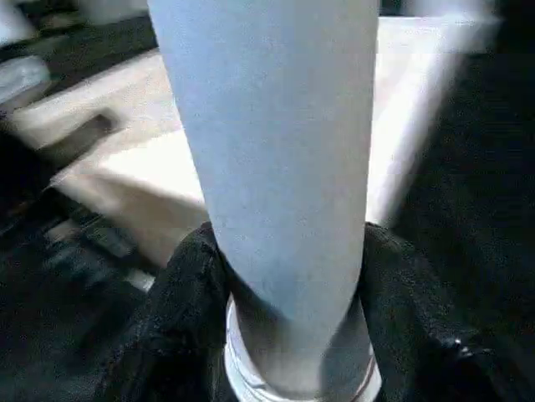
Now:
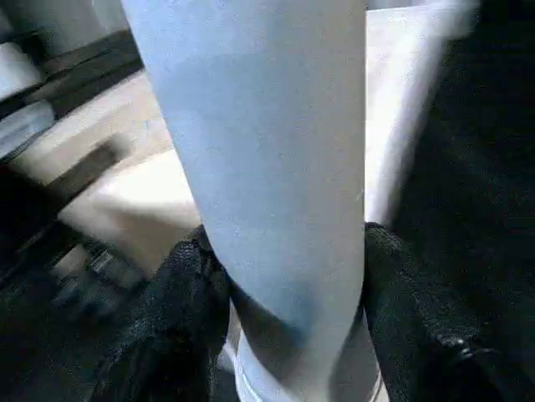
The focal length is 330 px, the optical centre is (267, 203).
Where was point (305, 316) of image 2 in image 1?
moved
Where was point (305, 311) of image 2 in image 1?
moved
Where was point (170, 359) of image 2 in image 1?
on the gripper
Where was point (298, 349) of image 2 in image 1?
moved
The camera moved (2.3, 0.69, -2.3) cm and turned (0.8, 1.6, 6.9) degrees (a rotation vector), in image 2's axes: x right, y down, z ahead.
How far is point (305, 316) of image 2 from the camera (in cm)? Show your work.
Match in image 1: it moved, so can't triangulate
Estimated depth ≈ 8.6 cm
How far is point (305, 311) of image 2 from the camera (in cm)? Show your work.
Match in image 1: it moved, so can't triangulate
Estimated depth ≈ 8.5 cm
